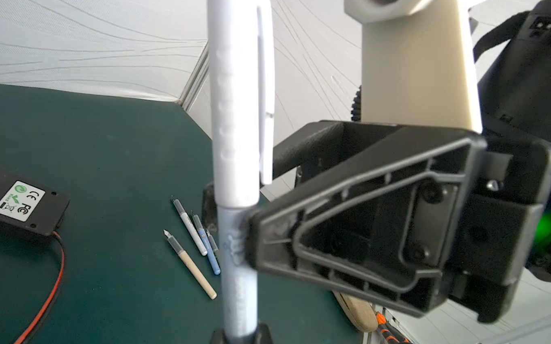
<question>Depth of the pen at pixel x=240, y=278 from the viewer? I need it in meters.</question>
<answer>0.078 m</answer>
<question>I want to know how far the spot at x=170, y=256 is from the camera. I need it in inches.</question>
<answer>15.2 in</answer>
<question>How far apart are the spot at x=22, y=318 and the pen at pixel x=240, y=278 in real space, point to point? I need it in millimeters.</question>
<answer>287 mm</answer>
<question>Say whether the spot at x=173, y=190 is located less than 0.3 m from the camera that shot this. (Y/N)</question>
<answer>N</answer>
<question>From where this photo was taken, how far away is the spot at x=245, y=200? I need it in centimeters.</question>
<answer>7.4 cm</answer>
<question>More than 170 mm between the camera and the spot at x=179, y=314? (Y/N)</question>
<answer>Y</answer>
